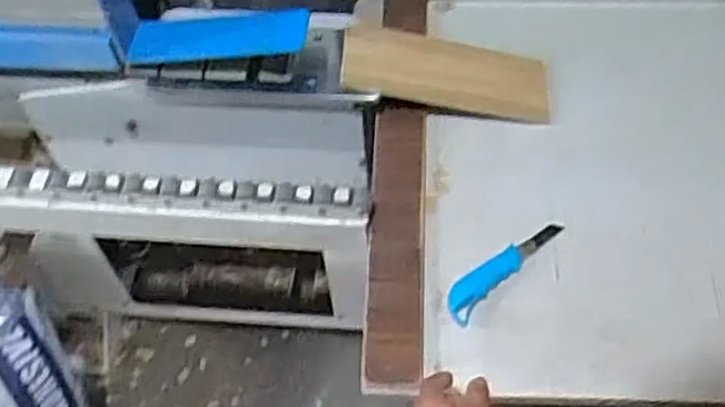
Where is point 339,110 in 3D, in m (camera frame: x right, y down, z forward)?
(-0.033, -0.136, 1.130)

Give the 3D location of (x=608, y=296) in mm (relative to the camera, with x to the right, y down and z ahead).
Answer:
(310, 117, 972)

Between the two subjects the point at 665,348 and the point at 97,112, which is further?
the point at 97,112

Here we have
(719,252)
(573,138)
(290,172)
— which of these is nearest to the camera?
(719,252)

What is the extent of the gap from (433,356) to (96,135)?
68.0 centimetres

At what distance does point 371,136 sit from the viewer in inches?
43.72

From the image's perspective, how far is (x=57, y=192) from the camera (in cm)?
102.8

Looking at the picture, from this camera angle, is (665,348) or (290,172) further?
(290,172)

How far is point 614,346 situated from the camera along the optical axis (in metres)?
0.93

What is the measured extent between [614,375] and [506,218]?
0.830 feet

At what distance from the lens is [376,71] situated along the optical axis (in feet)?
3.60

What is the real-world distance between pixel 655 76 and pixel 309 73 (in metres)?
0.53

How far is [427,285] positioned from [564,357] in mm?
186

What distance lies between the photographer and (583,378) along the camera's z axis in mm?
901

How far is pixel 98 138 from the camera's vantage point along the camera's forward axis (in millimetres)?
1257

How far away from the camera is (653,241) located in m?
1.03

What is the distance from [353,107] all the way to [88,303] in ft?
3.20

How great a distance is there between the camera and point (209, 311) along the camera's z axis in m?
1.79

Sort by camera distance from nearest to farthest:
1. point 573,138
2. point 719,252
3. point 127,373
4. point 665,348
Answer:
point 665,348
point 719,252
point 573,138
point 127,373

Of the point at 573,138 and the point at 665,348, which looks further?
the point at 573,138

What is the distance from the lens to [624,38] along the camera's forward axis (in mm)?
1211

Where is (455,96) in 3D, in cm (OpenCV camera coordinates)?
(13.6, -15.8, 113.4)

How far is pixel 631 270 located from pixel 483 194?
0.22 meters
